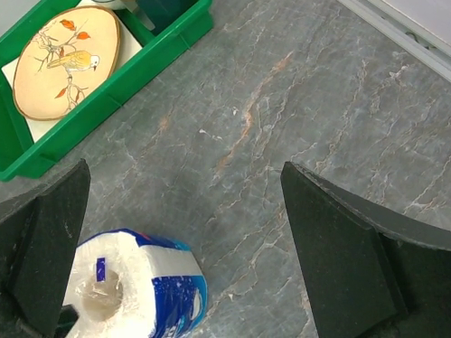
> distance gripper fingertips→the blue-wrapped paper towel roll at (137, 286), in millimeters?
179 millimeters
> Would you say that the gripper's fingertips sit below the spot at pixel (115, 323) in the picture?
no
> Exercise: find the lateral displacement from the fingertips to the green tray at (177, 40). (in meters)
left: 0.011 meters
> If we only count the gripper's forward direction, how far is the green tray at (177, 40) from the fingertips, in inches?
11.9 inches
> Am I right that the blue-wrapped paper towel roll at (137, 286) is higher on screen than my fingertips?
no
